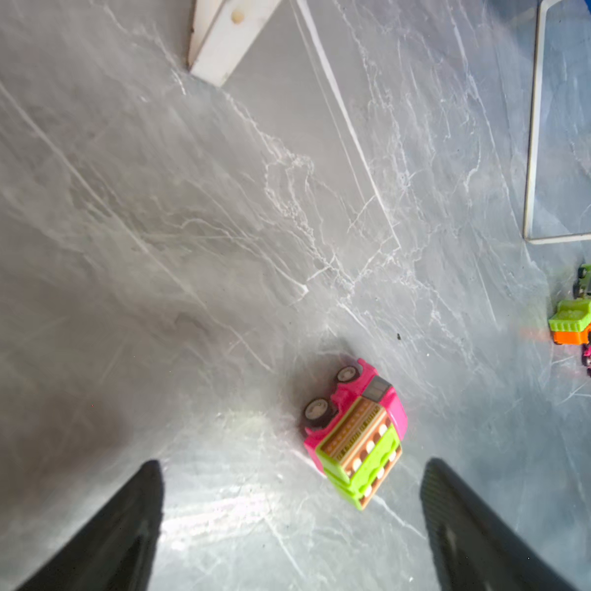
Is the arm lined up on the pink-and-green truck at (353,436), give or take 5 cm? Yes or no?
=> Yes.
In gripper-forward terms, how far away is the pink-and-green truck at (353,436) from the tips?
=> It's 28 mm.
